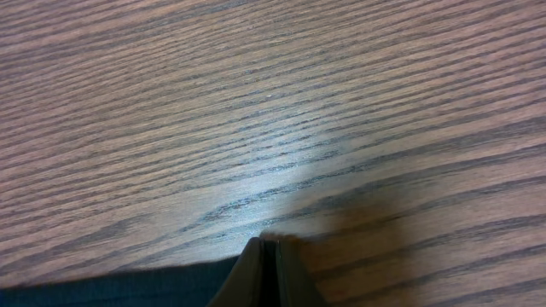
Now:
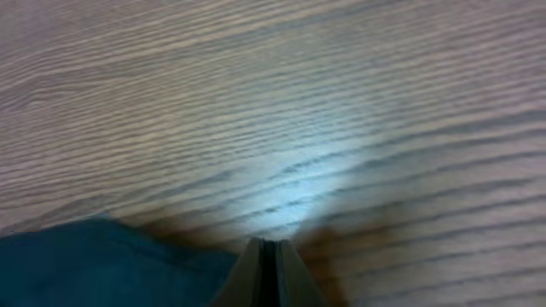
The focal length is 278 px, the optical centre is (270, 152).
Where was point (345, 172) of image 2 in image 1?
[292, 217]
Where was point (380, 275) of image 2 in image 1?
out of view
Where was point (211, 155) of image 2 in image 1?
[98, 199]
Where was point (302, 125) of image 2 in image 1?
[228, 149]
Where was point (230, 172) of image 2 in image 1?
[126, 223]
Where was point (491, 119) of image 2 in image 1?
[488, 131]
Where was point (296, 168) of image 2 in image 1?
[221, 213]
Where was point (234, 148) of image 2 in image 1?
[131, 187]
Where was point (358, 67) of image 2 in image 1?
[304, 64]
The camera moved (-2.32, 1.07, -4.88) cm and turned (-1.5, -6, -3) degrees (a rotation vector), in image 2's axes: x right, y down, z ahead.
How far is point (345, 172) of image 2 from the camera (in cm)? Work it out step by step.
In image 1: (292, 217)
Lens distortion: small
Without the rotation = (292, 217) rotated by (1.5, 6, 3) degrees = (318, 212)
Parallax in y = 212 - 172 = 40 px
Pixels from centre = 212 - 152 = 60 px
Depth = (focal length * move down - pixels from centre * move ahead) / parallax = (278 * 1.07 - 60 * (-4.88)) / 40 = (297.46 - (-292.8)) / 40 = 590.26 / 40 = 14.8 cm
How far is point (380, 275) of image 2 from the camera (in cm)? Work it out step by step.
In image 1: out of view, so can't triangulate
Depth by eye: about 13.7 cm
